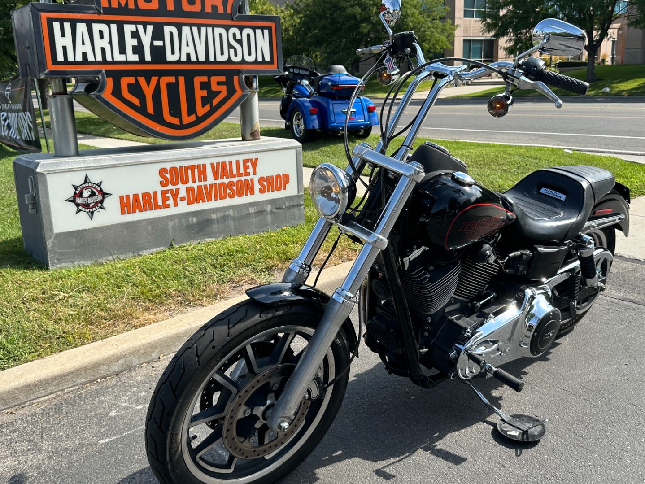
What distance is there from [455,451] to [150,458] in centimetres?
134

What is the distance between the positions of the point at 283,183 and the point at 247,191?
1.26 ft

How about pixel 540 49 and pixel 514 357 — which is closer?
pixel 540 49

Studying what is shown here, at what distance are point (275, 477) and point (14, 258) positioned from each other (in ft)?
10.9

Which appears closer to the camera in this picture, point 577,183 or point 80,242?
point 577,183

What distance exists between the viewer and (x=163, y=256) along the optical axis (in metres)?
4.89

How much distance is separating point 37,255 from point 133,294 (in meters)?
1.15

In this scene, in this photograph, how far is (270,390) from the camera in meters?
2.47

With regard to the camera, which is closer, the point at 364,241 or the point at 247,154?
the point at 364,241

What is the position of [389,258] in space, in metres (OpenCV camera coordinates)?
(0.28, 0.07, 2.54)

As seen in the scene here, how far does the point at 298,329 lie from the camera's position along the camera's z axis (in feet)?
8.02

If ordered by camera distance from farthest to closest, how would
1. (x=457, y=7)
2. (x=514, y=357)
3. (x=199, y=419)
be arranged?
(x=457, y=7) → (x=514, y=357) → (x=199, y=419)

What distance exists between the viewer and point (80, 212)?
4.64 m

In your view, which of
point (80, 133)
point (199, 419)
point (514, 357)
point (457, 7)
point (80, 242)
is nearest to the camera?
point (199, 419)

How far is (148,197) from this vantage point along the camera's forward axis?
195 inches

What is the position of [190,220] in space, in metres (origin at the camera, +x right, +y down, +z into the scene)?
(-1.13, -0.19, 5.22)

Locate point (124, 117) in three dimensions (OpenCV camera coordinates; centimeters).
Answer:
(-164, -103, 498)

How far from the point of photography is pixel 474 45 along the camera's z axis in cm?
4690

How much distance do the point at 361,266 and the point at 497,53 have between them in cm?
5080

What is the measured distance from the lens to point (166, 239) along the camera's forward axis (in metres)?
5.12

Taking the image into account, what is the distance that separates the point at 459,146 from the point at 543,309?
808cm

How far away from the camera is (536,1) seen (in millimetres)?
30183

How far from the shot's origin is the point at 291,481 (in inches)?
103
